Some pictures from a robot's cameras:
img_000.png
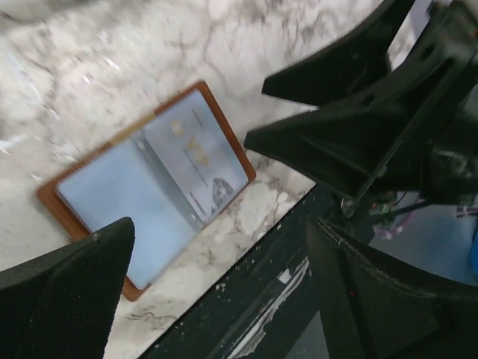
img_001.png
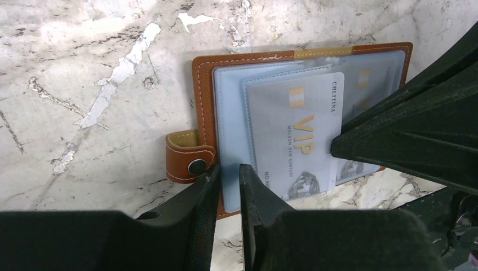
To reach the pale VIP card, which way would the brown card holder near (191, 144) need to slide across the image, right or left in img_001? right
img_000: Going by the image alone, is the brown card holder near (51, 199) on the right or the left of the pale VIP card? left
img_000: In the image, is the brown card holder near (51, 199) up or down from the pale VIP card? down
